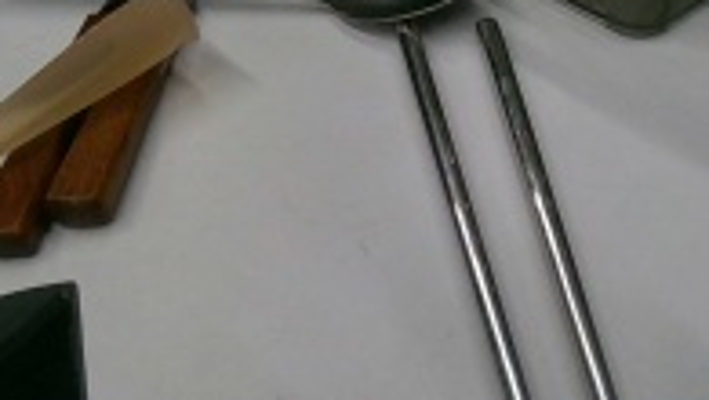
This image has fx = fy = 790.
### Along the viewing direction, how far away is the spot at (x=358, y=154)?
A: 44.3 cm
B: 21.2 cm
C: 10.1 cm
B

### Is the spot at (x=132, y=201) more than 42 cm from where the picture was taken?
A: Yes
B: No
B

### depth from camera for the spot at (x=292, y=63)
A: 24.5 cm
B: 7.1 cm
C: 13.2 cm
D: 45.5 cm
A

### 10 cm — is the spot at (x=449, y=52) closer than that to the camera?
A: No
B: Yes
A

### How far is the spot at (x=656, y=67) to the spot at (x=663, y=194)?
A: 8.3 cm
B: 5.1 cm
B

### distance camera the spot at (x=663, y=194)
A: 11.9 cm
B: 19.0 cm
B

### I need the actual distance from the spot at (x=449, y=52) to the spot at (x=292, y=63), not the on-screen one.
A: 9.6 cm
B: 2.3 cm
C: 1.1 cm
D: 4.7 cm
D

